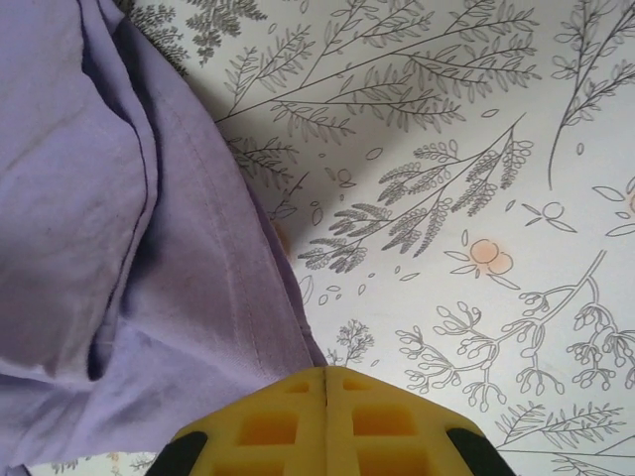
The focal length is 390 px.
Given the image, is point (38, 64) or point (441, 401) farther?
point (38, 64)

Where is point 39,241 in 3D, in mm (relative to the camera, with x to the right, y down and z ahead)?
(-171, 2, 233)

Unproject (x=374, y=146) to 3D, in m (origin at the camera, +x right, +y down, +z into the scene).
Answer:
(0.023, -0.039, 0.165)

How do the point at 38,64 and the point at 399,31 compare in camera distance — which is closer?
the point at 399,31

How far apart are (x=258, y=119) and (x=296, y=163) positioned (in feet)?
0.091

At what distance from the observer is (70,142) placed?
210 millimetres

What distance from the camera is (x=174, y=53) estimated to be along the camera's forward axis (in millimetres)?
190

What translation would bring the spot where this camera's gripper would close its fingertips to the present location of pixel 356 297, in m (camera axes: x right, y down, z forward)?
(0.016, -0.007, 0.093)

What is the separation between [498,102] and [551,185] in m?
0.037

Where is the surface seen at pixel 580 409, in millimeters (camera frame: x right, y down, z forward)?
(109, 72, 160)

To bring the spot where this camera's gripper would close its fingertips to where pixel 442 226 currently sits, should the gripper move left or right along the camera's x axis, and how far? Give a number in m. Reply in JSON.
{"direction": "right", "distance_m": 0.050}

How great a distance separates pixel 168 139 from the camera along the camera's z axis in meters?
0.183

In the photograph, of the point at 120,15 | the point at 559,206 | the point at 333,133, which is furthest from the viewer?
the point at 120,15

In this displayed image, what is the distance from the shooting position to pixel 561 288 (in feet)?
0.497

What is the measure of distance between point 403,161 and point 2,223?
249mm

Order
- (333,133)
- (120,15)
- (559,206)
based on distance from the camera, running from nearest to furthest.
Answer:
(559,206) < (333,133) < (120,15)

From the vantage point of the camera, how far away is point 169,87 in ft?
0.598

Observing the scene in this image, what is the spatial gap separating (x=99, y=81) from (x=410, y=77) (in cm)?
15.4

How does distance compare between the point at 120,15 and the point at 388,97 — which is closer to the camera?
the point at 388,97

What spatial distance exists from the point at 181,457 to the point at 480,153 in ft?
0.463

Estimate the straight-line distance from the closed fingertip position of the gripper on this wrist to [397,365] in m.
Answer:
0.104

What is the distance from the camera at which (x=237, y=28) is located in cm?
17.5

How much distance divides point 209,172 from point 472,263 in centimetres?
12.1

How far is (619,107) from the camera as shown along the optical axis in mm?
131

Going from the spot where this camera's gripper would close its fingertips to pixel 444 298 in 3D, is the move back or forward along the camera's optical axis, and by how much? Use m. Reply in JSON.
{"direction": "forward", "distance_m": 0.077}

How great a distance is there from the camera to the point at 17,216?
0.781ft

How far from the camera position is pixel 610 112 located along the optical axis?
13.2 centimetres
